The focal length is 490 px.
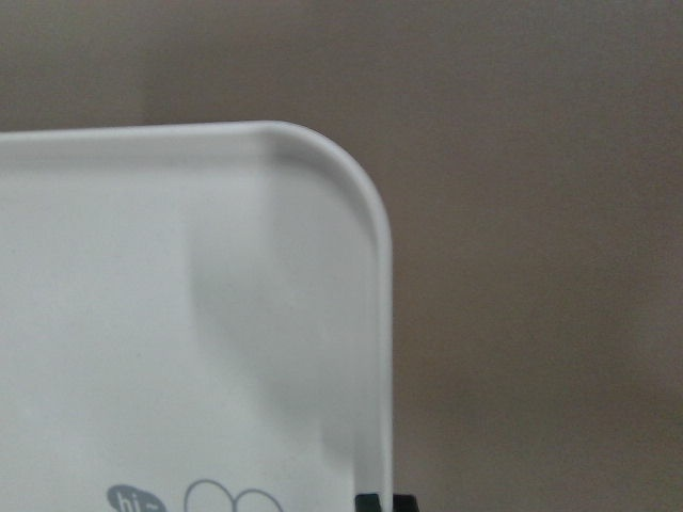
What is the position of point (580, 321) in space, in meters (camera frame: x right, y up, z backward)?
(0.110, -0.031, -0.228)

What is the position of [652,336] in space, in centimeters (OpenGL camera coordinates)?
(13.8, -3.7, -21.9)

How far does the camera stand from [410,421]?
0.866ft

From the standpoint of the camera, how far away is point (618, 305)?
222 mm

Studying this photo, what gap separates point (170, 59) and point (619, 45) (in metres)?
0.226

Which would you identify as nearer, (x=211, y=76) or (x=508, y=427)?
(x=508, y=427)

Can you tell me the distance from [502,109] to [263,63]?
12.5 cm

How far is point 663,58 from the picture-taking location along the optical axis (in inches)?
7.92

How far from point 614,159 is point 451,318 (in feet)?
0.336

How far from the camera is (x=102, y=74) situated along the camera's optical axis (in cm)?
29.4

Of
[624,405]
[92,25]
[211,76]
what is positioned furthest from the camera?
[92,25]

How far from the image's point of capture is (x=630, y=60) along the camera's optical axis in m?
0.205

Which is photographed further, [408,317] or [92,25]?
[92,25]

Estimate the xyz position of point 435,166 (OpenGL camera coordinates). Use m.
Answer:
(0.045, 0.042, -0.239)

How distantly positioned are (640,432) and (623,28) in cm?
18.0

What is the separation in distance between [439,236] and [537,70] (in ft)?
0.281

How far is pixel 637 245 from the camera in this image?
21.6 cm

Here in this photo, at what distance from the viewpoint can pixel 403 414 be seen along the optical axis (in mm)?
264

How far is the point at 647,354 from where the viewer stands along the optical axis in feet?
0.726

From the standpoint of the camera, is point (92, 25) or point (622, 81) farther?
point (92, 25)

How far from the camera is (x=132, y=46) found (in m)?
0.285

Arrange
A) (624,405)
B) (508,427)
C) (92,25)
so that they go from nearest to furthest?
(624,405)
(508,427)
(92,25)

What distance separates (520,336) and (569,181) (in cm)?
7.6
